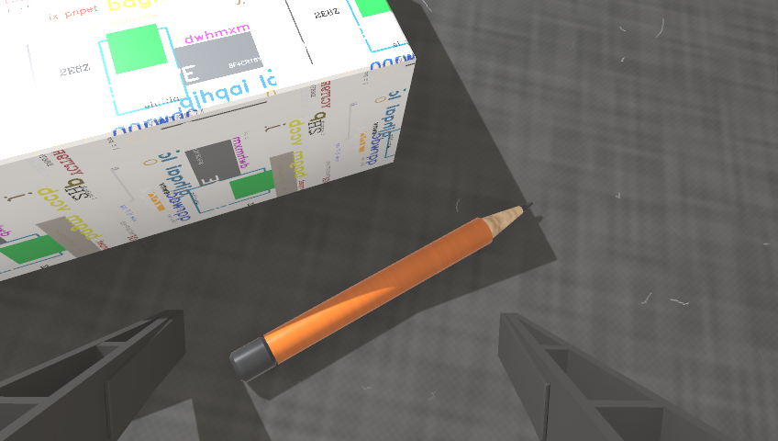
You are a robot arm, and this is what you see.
The box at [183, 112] is positioned to the gripper's left.
To grasp the point at [587, 103], the jaws have to slide right.
The planar move that aligns the end effector with the pen is 0.7 cm to the right and 0.8 cm up.
